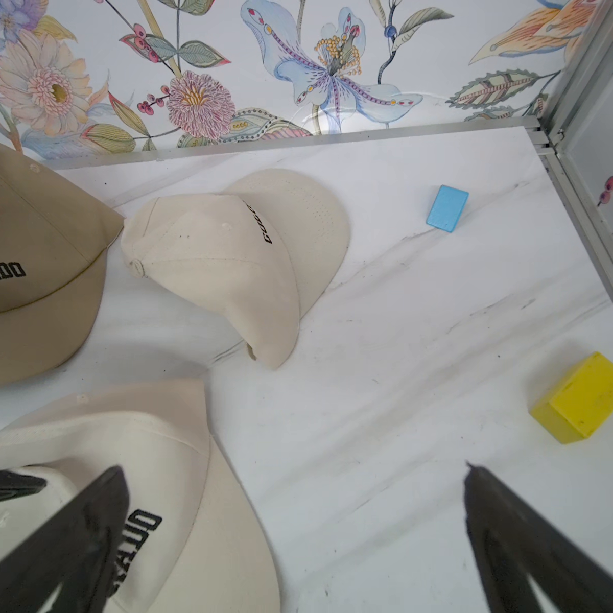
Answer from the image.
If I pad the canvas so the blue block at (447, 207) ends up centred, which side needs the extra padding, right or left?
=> right
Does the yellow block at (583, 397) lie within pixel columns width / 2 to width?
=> yes
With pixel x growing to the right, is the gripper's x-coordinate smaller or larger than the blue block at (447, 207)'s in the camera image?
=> smaller
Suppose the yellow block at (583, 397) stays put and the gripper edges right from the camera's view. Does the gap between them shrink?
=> yes
